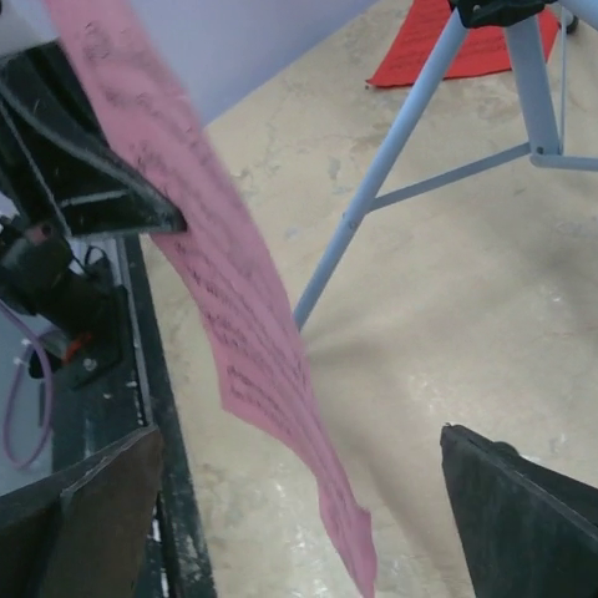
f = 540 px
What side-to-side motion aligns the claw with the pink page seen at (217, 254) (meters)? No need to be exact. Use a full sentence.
To be in line with the pink page seen at (217, 254), the fingertips should slide 0.04m to the left.
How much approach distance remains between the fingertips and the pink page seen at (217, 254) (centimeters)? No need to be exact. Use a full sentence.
For the fingertips to be even with the pink page seen at (217, 254), the arm must advance 14cm.
